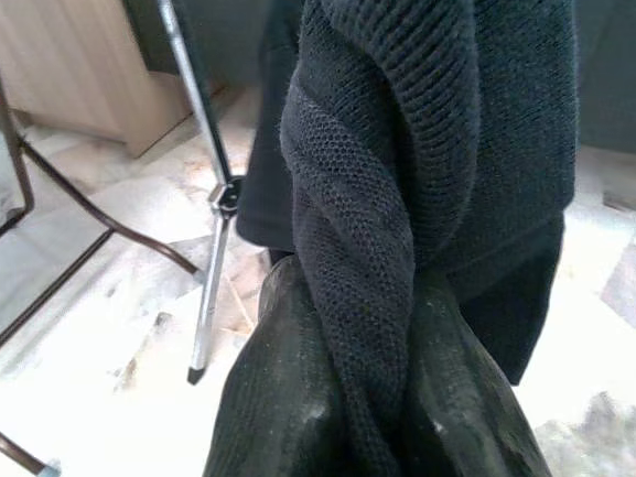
Of the two, point (43, 474) and point (528, 142), the farther is point (43, 474).
In the comparison between point (599, 398) and point (138, 275), the closer to the camera is point (599, 398).
Point (384, 179) is at a depth of 62 mm.
Looking through the camera, point (606, 255) is about 901 mm away.
The distance from the camera to point (558, 455) comes out to 652 mm.
